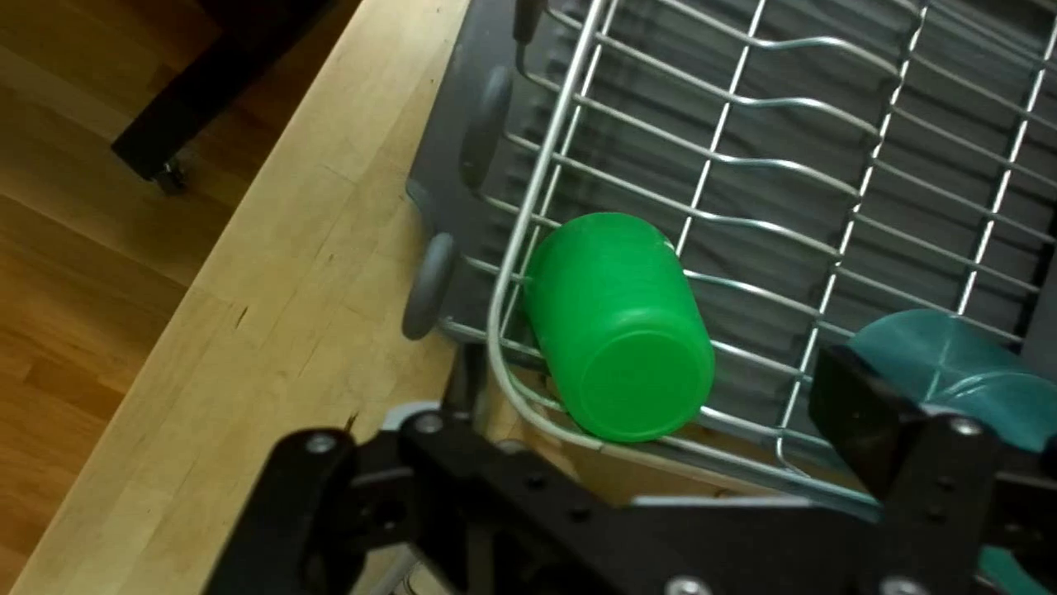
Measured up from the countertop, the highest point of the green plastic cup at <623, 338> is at 139 millimetres.
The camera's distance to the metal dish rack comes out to 283 millimetres.
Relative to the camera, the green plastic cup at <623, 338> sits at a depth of 206 millimetres.
